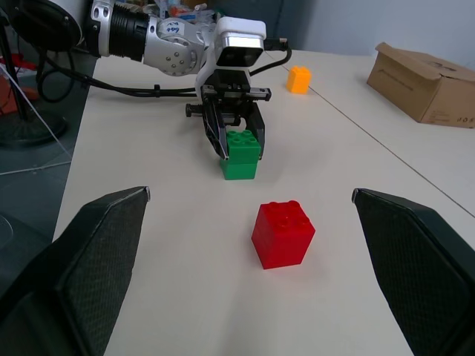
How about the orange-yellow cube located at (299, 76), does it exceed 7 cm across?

No

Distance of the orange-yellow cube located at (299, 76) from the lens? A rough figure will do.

~51 cm

